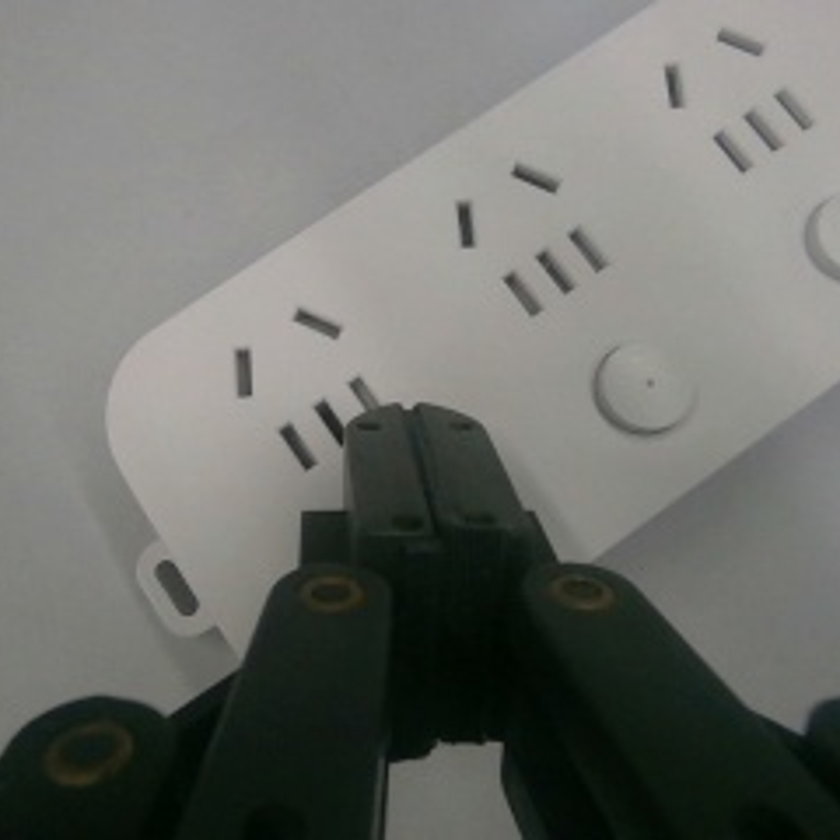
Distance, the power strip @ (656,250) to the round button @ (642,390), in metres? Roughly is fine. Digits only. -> 0.02
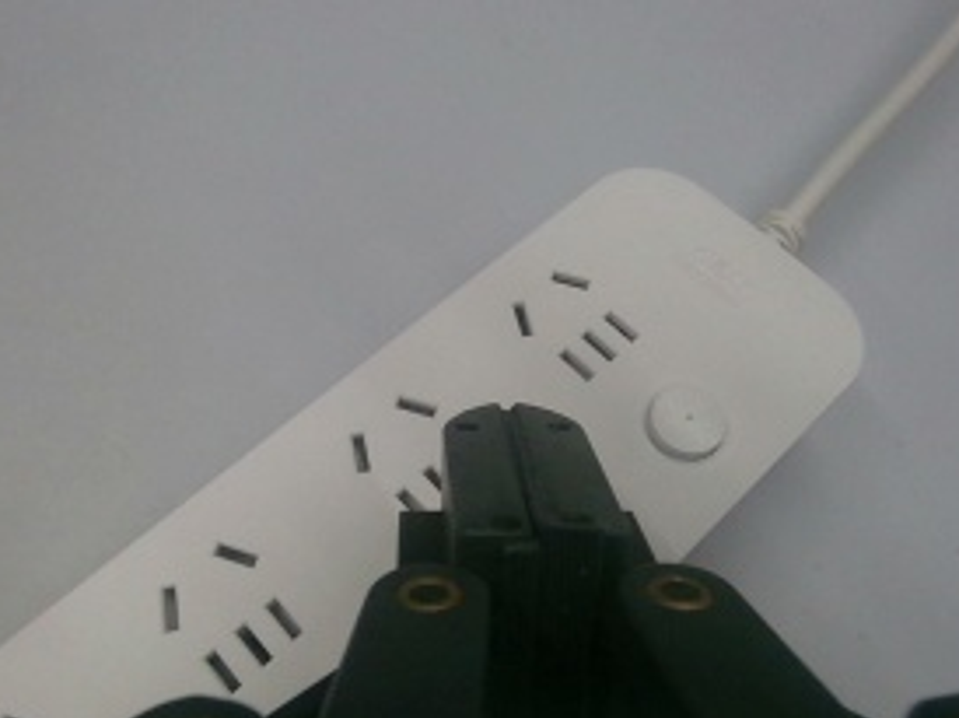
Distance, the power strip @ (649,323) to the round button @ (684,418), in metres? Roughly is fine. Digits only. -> 0.02
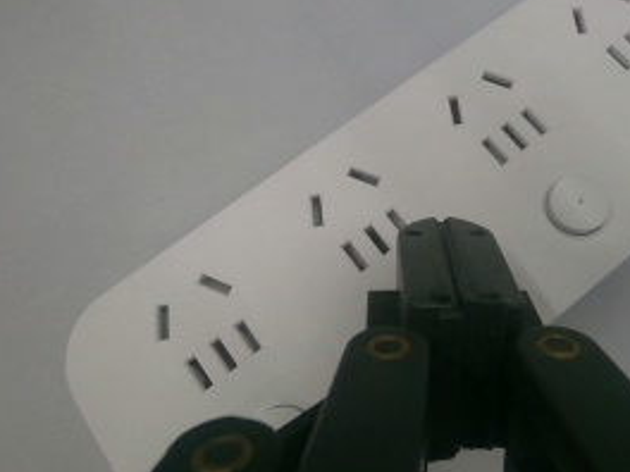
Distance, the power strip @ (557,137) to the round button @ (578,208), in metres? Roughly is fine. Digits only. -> 0.02
